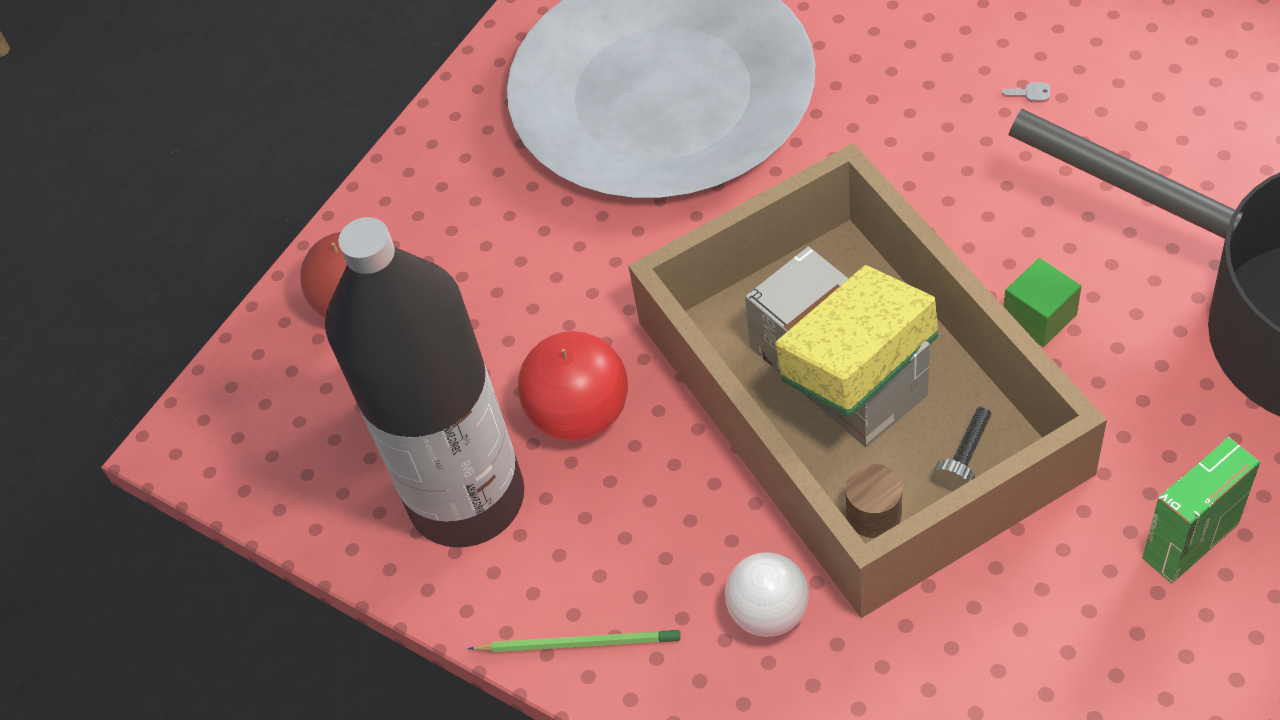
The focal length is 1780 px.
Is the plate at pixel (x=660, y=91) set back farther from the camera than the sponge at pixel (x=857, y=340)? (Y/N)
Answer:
Y.
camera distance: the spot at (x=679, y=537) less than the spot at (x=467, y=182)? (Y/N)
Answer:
Y.
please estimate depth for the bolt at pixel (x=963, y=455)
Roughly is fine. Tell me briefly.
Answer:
Maybe 4 ft.
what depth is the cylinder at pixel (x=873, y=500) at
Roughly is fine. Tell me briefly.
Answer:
Somewhere near 4 ft.
